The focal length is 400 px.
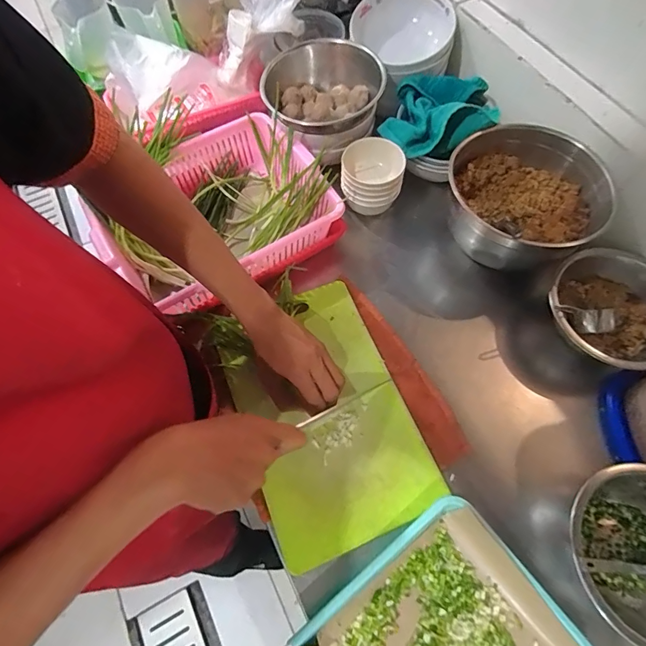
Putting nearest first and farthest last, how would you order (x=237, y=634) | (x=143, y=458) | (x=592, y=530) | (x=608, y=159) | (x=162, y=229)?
(x=143, y=458)
(x=162, y=229)
(x=592, y=530)
(x=608, y=159)
(x=237, y=634)

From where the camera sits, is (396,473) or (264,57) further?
(264,57)

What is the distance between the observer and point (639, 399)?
501 millimetres

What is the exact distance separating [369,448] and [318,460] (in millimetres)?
65

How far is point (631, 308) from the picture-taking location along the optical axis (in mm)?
562

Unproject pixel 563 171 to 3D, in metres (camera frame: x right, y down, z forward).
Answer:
(0.359, -0.226, 0.597)

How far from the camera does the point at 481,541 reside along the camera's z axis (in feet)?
1.49

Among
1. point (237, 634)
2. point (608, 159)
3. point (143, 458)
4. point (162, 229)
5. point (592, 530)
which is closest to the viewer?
point (143, 458)

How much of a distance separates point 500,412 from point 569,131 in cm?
40.7

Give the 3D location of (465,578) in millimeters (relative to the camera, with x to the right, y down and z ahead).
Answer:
(157, 282, 442)

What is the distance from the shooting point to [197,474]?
1.035 feet

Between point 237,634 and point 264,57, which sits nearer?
point 264,57

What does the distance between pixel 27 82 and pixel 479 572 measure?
0.60m

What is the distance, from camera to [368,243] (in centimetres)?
66.7

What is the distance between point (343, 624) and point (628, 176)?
658mm

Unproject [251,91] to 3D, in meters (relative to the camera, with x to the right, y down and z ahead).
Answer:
(-0.134, -0.434, 0.750)

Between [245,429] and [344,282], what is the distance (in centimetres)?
30.7

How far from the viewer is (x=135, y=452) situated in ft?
1.02

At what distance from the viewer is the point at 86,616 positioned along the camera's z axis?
3.669 feet

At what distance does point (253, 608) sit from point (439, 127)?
1327 mm

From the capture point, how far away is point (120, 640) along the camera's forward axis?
1130 millimetres

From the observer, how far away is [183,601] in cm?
118.6

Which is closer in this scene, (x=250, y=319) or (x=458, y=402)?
(x=250, y=319)
